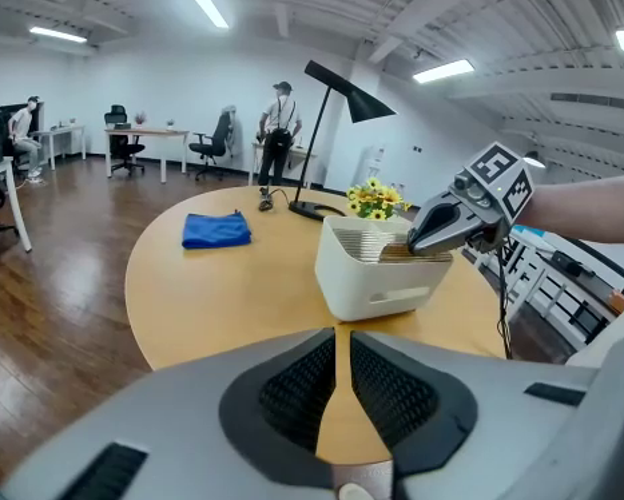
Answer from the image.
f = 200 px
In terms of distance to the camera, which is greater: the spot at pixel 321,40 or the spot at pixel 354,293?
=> spot at pixel 321,40
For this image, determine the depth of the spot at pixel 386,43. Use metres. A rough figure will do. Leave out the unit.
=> 1.7
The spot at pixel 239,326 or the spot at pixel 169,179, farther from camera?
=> spot at pixel 169,179
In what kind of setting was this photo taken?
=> An office-like room
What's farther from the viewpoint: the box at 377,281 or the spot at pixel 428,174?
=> spot at pixel 428,174
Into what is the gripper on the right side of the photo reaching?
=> A white container
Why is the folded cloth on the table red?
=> It is not red; it is blue.
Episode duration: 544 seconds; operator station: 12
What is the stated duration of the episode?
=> 544 seconds
